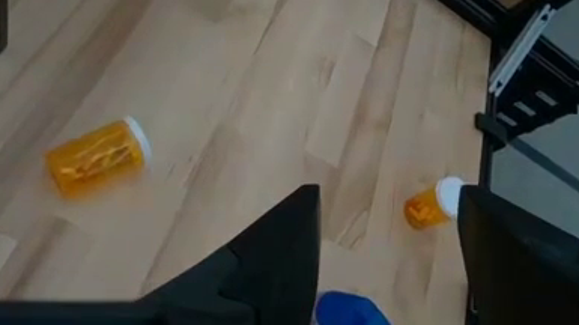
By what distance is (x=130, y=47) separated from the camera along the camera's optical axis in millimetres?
472

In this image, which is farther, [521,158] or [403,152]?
[521,158]

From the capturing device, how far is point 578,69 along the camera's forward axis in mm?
803

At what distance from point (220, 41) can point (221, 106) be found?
0.076m

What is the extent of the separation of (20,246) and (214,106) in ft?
0.651

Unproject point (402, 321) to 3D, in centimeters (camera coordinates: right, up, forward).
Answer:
(11.8, -16.4, 50.7)

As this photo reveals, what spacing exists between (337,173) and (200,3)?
234 millimetres

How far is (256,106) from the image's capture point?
0.512 m

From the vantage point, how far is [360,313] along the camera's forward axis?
1.258ft

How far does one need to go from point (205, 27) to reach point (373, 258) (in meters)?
0.300

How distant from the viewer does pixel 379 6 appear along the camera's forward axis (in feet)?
2.147

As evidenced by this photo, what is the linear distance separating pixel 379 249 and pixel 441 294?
0.093m

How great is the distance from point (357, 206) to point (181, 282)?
0.471 meters

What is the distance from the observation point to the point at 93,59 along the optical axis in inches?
17.81

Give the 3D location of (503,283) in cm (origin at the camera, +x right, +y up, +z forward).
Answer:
(3.6, -2.1, 8.0)

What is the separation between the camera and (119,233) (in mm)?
416

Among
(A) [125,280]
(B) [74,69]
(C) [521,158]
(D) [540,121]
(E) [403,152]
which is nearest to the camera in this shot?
(A) [125,280]

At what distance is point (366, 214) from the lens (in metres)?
0.530

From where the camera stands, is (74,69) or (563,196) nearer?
(74,69)

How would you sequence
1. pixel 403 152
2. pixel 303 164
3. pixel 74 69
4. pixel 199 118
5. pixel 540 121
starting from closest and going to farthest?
pixel 74 69 < pixel 199 118 < pixel 303 164 < pixel 403 152 < pixel 540 121

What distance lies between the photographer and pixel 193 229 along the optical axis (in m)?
0.443

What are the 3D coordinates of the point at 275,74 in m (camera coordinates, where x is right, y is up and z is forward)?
(-0.014, 0.097, 0.537)

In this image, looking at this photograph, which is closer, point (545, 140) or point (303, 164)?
point (303, 164)
